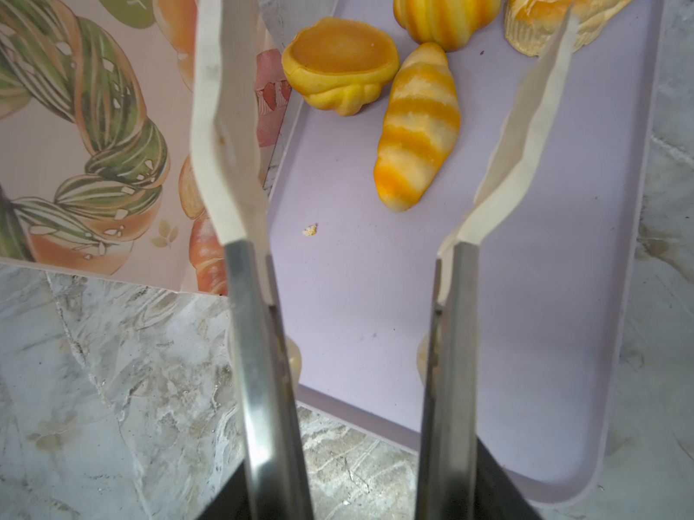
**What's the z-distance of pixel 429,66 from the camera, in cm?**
21.6

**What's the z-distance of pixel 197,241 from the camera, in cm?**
22.0

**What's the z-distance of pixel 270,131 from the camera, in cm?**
27.3

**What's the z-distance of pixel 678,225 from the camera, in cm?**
18.3

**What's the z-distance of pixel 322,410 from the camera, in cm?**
21.1

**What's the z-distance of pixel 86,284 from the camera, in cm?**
31.6

